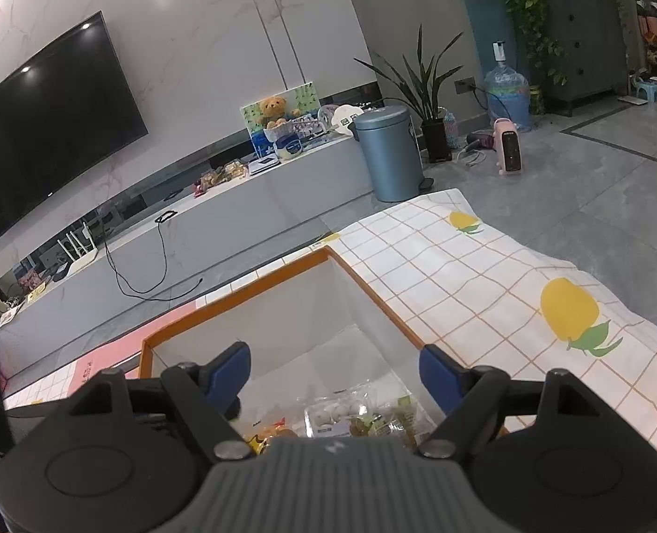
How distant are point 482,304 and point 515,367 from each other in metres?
0.091

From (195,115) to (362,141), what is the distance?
800mm

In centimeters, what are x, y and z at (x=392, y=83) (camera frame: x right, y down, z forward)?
(33.9, -98.3, 167.4)

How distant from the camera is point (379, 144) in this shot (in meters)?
1.367

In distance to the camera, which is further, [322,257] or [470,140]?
[470,140]

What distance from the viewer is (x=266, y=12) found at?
133.4cm

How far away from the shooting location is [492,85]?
1709mm

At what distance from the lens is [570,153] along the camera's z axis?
4.495 ft

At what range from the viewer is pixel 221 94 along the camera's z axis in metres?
1.465

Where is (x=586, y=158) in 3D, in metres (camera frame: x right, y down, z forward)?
(1.230, -0.516, 1.281)

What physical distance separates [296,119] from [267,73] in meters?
0.285

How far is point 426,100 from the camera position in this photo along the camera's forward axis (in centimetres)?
158.8

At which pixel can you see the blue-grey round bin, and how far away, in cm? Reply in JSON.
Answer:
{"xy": [389, 157], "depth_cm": 139.2}

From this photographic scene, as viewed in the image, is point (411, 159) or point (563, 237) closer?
point (563, 237)

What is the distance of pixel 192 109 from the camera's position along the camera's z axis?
4.758ft

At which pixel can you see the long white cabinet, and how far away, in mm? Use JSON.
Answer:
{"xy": [248, 202], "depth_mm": 1488}

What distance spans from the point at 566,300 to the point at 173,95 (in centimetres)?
167.7

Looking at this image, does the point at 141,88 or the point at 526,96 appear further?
the point at 526,96

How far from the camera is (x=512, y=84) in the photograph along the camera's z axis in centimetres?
162.1
